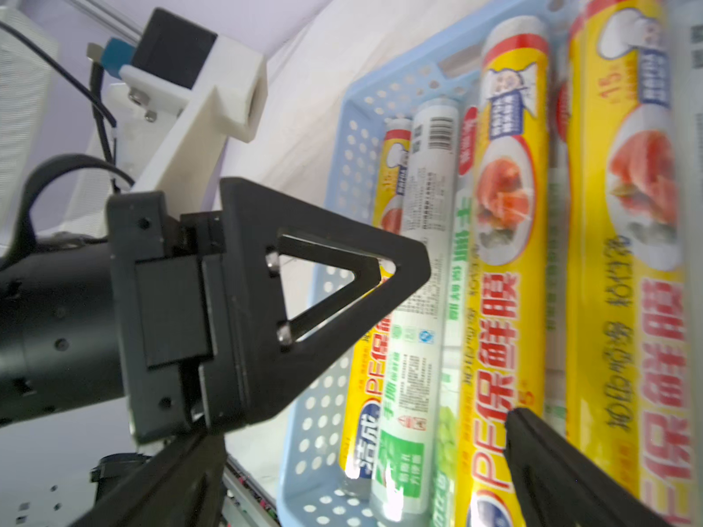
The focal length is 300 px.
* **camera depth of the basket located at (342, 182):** 27.3 centimetres
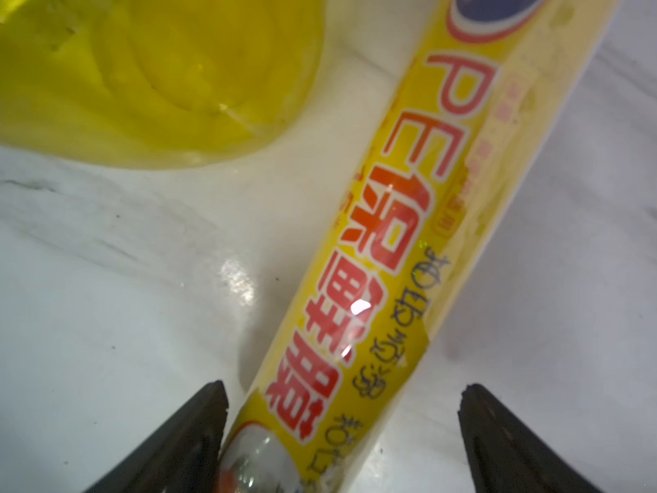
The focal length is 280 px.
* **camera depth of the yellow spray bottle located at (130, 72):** 9.4 centimetres
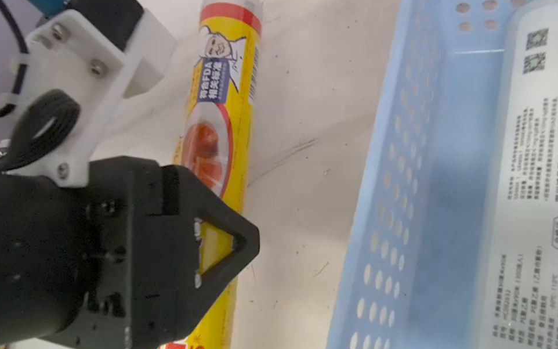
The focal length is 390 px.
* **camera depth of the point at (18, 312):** 13.8 centimetres
